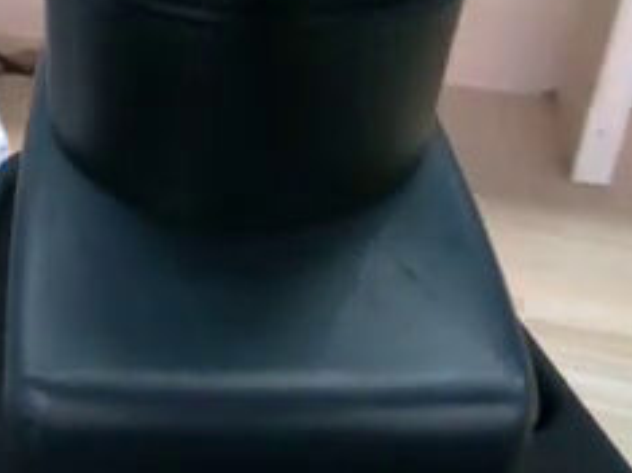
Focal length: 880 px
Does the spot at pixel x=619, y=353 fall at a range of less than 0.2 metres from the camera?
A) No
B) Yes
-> A) No
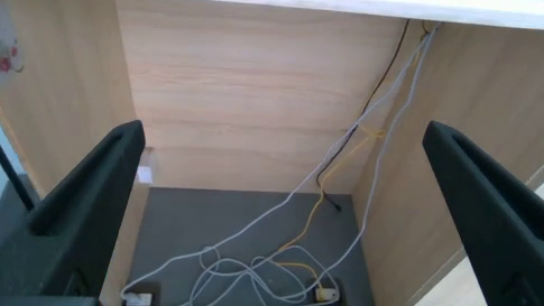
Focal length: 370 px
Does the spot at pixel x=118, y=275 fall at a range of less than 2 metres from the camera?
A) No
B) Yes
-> B) Yes
